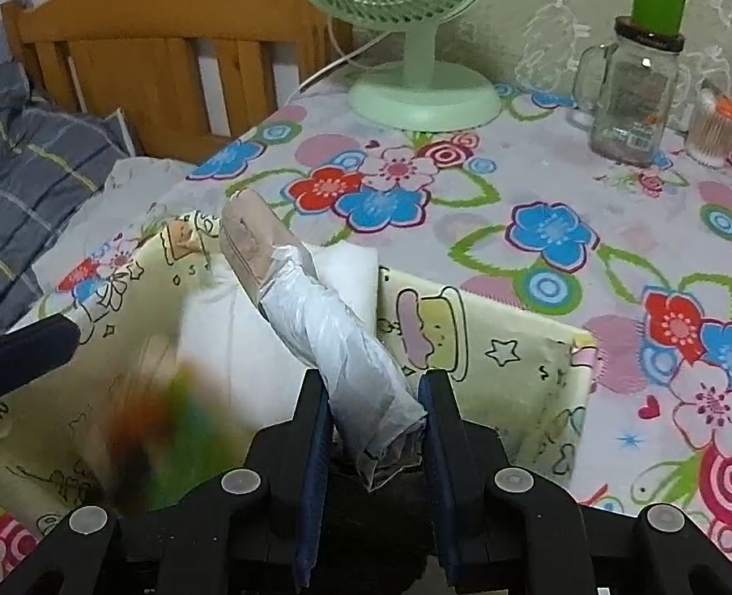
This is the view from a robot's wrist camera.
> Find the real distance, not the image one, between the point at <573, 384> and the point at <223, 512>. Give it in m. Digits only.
0.131
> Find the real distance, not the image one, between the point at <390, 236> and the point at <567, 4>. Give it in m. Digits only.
0.388
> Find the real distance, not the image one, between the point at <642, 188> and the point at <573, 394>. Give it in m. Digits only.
0.352
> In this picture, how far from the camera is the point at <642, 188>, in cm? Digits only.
41.9
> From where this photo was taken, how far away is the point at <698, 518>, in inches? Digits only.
8.1
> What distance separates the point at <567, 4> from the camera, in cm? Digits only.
48.3
